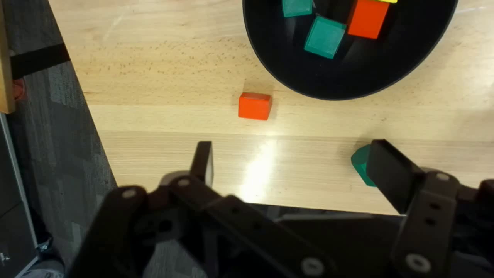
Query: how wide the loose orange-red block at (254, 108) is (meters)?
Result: A grasp on the loose orange-red block at (254, 108) requires a jaw opening of about 0.040 m.
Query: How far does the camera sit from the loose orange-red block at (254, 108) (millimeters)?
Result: From the viewpoint of this photo, the loose orange-red block at (254, 108) is 348 mm away.
